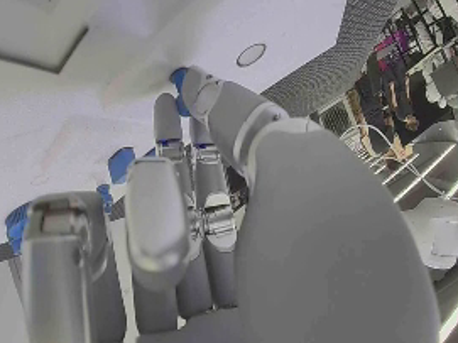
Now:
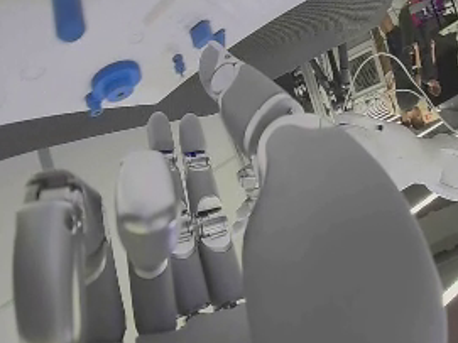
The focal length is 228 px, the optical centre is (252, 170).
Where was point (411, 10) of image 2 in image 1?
[378, 57]
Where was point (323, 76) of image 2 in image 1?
hidden
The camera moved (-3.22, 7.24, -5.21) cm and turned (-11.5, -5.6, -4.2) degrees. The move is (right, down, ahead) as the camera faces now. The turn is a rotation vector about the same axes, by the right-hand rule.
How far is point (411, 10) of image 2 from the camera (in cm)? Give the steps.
Match in image 1: (378, 57)
Lens distortion: too large to triangulate
Depth ≈ 184.4 cm
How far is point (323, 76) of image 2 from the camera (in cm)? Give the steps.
Match in image 1: hidden, so can't triangulate
Depth ≈ 77.0 cm
